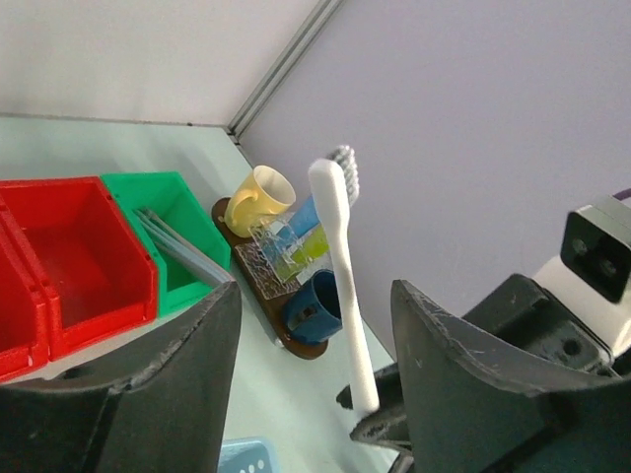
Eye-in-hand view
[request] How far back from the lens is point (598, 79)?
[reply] around 0.629 meters
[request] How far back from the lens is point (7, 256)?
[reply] around 0.386 meters
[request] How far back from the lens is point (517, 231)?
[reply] around 0.728 meters
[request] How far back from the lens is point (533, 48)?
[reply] around 0.666 meters
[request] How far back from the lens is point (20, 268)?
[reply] around 0.386 meters
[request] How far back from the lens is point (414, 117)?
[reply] around 0.783 meters
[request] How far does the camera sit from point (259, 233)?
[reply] around 0.634 meters
